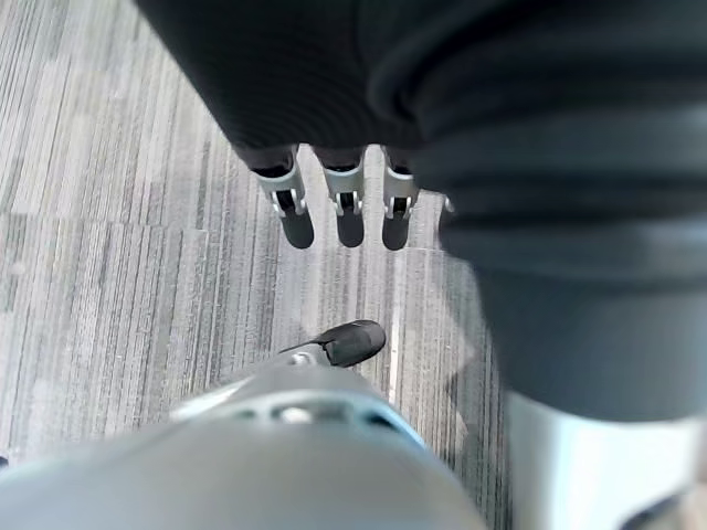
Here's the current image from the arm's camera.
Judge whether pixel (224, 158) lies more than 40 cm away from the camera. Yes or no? yes
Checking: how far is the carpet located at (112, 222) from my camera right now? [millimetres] 534 mm or so.
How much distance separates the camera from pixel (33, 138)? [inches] Its depth is about 21 in.
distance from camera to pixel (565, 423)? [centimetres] Around 7 cm.
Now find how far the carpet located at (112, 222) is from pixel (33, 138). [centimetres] Straight line: 19 cm.
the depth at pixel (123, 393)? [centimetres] About 51 cm.
